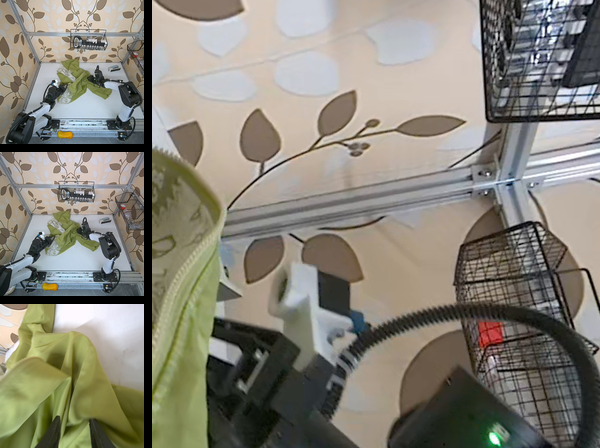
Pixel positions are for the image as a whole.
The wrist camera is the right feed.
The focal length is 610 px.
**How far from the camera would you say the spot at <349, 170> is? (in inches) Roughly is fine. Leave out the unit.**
36

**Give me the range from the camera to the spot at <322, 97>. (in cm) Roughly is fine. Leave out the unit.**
76

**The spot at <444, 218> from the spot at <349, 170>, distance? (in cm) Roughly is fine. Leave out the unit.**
15

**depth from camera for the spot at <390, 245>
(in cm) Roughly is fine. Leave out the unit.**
96

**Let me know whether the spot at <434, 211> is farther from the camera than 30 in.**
Yes

